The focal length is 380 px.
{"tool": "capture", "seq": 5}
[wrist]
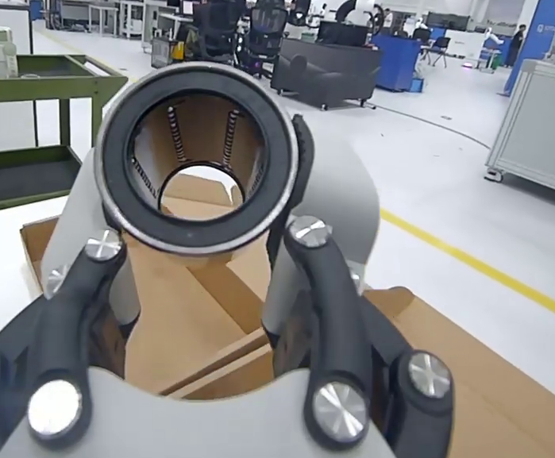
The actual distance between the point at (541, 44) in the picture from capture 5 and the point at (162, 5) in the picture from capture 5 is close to 18 ft.
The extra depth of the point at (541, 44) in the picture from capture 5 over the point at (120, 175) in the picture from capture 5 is 18 ft.
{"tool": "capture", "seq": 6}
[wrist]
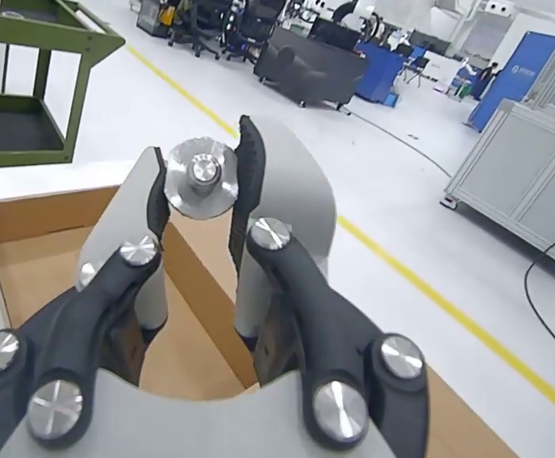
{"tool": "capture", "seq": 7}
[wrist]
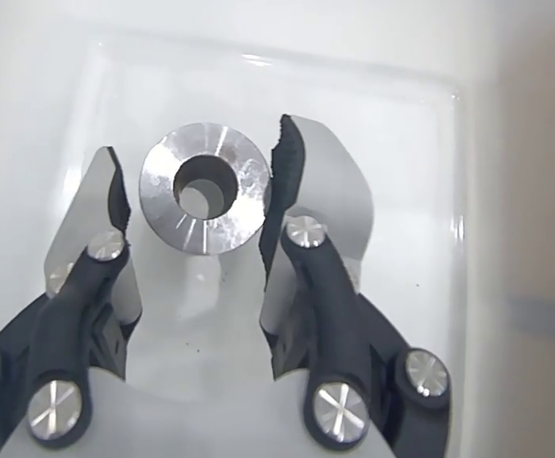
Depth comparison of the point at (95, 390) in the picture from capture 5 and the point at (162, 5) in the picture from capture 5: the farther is the point at (162, 5) in the picture from capture 5.
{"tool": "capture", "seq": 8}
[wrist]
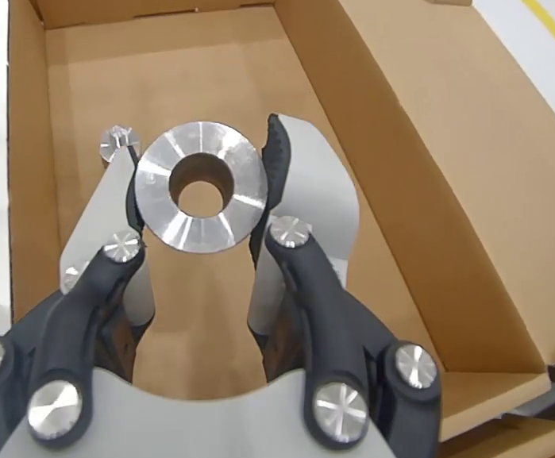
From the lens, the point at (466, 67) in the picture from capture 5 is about 22 ft away.
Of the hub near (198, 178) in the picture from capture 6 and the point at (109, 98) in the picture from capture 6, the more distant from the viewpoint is the point at (109, 98) in the picture from capture 6.
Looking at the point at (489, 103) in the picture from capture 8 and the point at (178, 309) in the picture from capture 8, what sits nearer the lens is the point at (178, 309) in the picture from capture 8.
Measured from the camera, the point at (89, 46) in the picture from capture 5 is 15 ft away.
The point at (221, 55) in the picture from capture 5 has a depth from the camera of 14 ft.
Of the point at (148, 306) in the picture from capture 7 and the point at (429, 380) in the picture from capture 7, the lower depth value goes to the point at (429, 380) in the picture from capture 7.
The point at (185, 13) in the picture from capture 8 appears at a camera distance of 1 ft.
